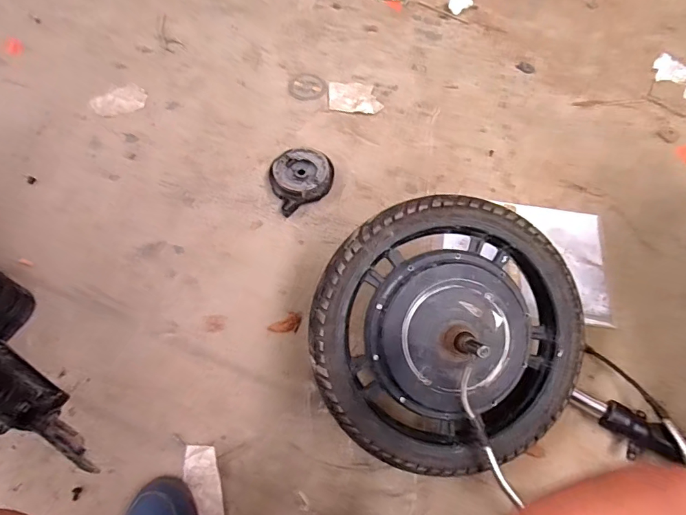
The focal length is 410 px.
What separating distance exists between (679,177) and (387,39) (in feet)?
2.459

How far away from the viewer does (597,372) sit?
67.5 centimetres

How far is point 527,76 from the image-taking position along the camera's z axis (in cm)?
102.4

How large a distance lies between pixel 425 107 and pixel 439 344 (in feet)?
2.038

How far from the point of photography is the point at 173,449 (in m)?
0.608

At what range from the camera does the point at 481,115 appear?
0.942 metres

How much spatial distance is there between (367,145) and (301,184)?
0.619ft

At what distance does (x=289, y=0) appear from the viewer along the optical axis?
1164 mm

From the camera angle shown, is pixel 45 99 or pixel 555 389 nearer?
pixel 555 389

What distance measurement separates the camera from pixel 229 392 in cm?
65.6

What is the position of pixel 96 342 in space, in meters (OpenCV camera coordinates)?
(-0.408, 0.141, 0.682)

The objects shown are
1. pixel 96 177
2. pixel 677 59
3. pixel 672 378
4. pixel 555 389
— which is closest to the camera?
pixel 555 389

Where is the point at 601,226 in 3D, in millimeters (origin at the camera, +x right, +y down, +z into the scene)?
(504, -60, 804)

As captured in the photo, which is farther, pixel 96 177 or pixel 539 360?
pixel 96 177

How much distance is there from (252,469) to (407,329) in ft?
1.036

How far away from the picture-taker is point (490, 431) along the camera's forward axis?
0.591 meters

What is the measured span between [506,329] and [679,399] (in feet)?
1.173

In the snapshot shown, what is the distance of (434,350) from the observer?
1.808ft

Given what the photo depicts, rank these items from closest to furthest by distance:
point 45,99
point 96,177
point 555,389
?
point 555,389, point 96,177, point 45,99

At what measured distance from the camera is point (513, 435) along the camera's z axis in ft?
1.873

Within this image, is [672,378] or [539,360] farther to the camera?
[672,378]

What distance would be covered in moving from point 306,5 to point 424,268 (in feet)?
3.161

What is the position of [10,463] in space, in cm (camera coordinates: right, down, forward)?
(-48.2, 29.9, 59.8)
